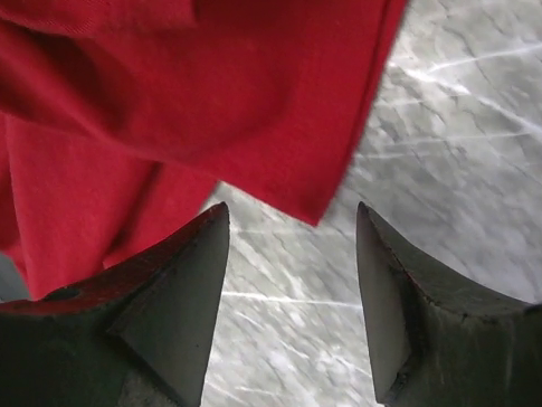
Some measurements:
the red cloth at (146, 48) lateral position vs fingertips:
0.049 m to the left
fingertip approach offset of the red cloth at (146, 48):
0.043 m
